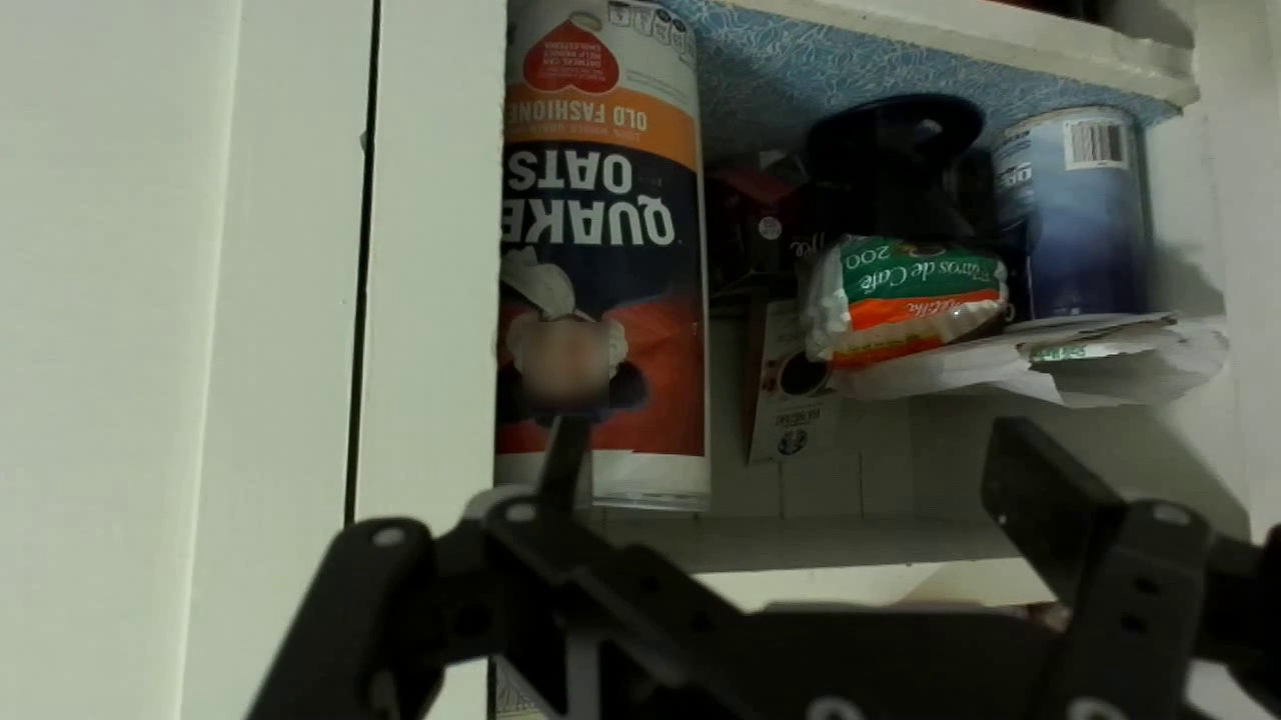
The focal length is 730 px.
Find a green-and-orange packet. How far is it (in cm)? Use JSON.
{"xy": [901, 296], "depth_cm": 42.2}
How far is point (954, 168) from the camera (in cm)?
54.1
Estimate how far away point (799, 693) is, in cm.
7.1
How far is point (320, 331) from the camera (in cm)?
24.6
